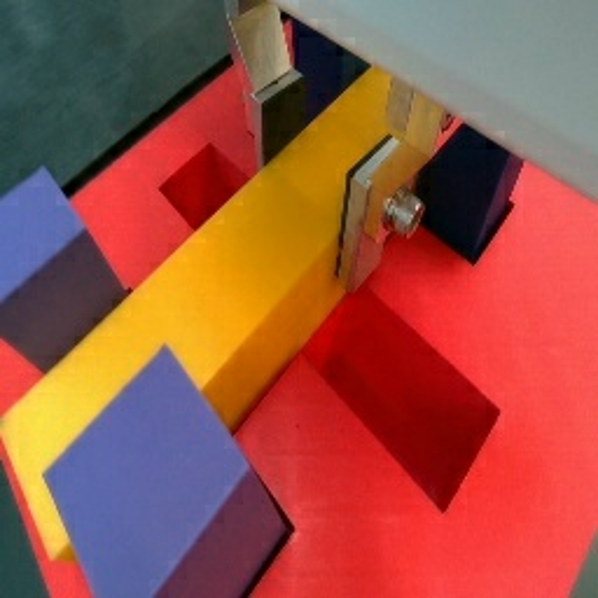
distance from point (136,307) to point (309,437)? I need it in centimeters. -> 6.4cm
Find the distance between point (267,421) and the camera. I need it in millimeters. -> 128mm
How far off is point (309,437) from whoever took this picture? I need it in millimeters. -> 123mm
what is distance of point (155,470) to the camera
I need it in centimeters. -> 6.9cm
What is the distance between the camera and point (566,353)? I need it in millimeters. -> 126mm
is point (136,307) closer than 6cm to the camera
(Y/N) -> N
